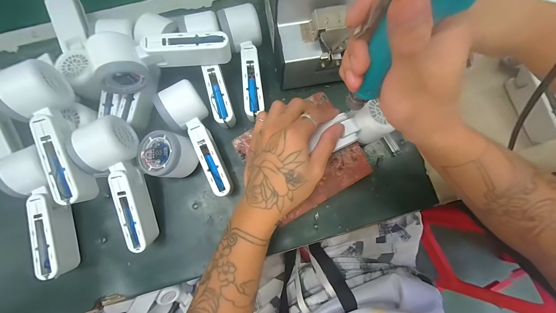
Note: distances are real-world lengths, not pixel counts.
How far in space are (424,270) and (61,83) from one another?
1215 millimetres

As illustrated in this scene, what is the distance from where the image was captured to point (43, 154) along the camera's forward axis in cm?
26.0

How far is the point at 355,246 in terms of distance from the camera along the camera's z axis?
482 millimetres

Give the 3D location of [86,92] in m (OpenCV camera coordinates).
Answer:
(-0.265, -0.088, 0.327)

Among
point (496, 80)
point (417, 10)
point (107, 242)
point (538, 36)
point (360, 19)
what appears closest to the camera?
point (417, 10)

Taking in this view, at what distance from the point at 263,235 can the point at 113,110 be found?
26.0 cm

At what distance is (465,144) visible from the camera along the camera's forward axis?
0.674 ft

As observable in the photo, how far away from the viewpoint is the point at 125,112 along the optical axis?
1.053 ft

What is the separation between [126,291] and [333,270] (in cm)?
33.9

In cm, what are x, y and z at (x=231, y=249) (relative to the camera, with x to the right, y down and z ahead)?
(-4.9, 9.7, 24.6)

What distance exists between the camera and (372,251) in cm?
46.5

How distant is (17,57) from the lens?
1.194 ft

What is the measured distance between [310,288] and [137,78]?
0.45 metres

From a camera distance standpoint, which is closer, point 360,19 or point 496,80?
point 360,19

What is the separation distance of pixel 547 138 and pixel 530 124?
28mm

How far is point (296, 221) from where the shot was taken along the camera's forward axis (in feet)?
1.11

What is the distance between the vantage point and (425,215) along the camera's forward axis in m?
0.85

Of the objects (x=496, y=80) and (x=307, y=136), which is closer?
(x=307, y=136)

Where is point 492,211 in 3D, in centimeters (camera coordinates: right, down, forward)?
(22.2, 5.7, 24.6)

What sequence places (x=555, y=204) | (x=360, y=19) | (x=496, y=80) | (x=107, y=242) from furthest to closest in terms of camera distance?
1. (x=496, y=80)
2. (x=107, y=242)
3. (x=555, y=204)
4. (x=360, y=19)

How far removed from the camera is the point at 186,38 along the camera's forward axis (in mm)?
290

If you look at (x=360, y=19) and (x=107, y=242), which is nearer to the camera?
(x=360, y=19)

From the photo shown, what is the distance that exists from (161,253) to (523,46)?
19.95 inches
